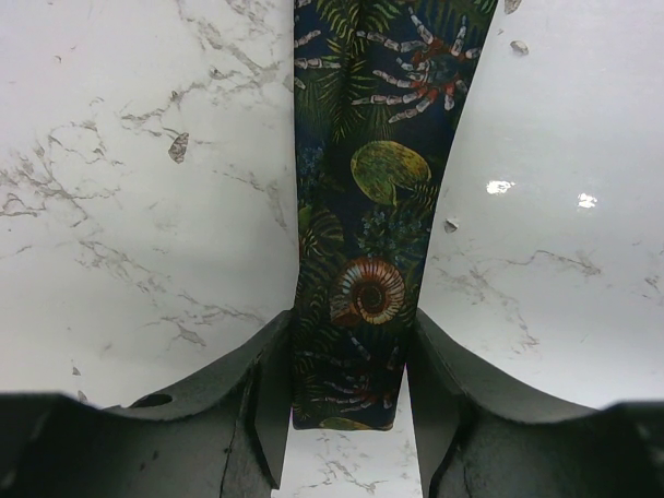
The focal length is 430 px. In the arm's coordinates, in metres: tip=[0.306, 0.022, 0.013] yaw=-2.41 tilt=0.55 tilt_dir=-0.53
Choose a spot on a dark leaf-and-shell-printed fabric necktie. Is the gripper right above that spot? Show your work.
Dark leaf-and-shell-printed fabric necktie: pixel (384, 68)
Where the gripper would land: (351, 317)
Error right in the image ≈ 0.011 m
Error up in the image ≈ 0.079 m
Image right, in the arm's axes = (cos(yaw), sin(yaw)) = (cos(-2.41), sin(-2.41)) = (-0.744, -0.668)
Image up, in the arm's axes = (-sin(yaw), cos(yaw)) = (0.668, -0.744)
Move = error right × image right + error up × image up = 0.011 × (-0.744, -0.668) + 0.079 × (0.668, -0.744) = (0.045, -0.066) m
New position = tip + move = (0.306, 0.022) + (0.045, -0.066) = (0.351, -0.044) m
Length of the move = √(0.045² + (-0.066)²) = 0.080 m
Lined up (within 0.02 m)? 0.080 ≥ 0.02, so no
